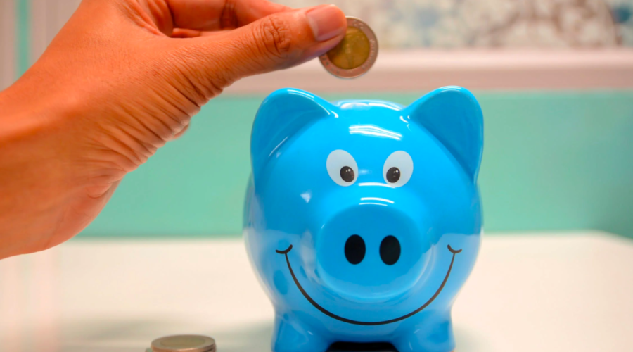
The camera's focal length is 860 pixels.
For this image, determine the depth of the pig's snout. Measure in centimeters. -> 35.3 cm
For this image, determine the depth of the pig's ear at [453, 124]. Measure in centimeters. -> 37.8 cm
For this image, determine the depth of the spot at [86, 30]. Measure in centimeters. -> 39.3 cm
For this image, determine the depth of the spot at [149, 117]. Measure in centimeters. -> 39.0 cm
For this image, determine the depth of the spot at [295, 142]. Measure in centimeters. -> 37.6 cm
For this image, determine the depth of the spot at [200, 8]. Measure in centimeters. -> 46.9 cm
